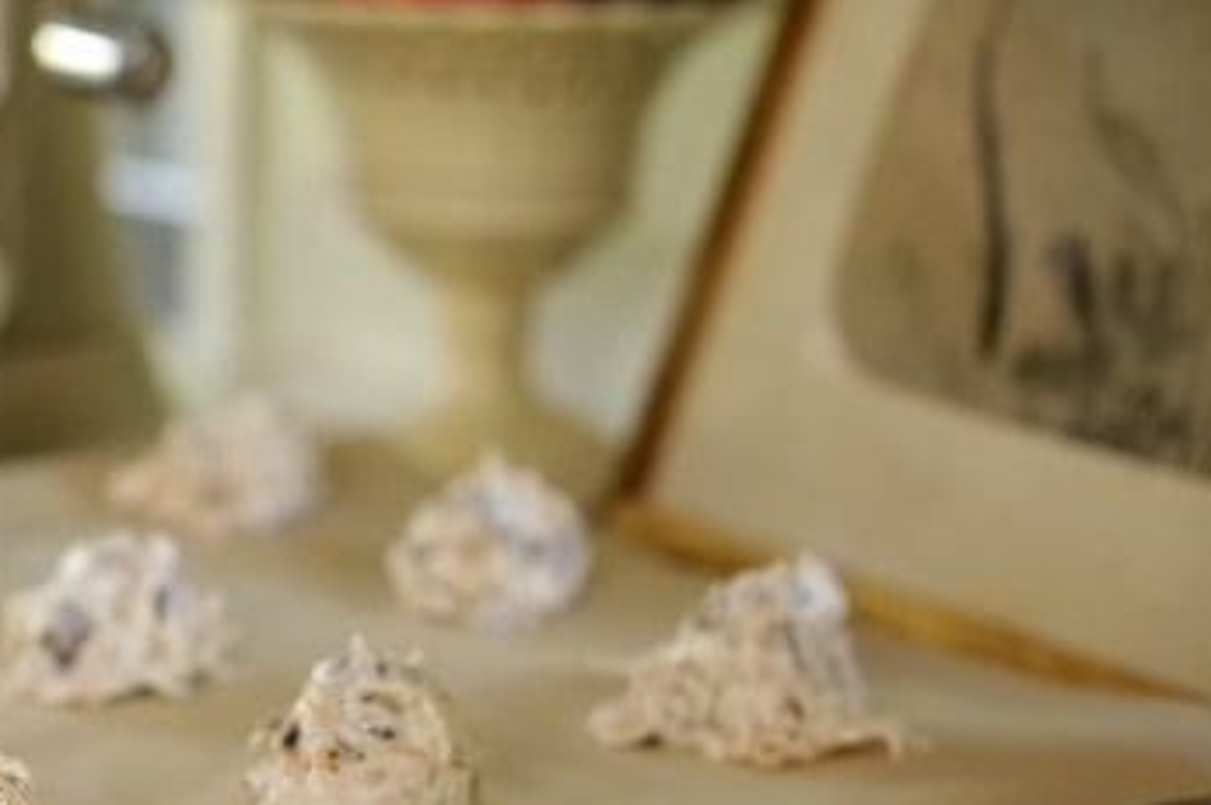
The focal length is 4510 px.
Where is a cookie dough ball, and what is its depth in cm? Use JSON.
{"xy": [754, 677], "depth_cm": 81.9}
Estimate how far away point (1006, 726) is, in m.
0.825
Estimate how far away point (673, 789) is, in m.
0.798
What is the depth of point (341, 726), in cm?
77.2
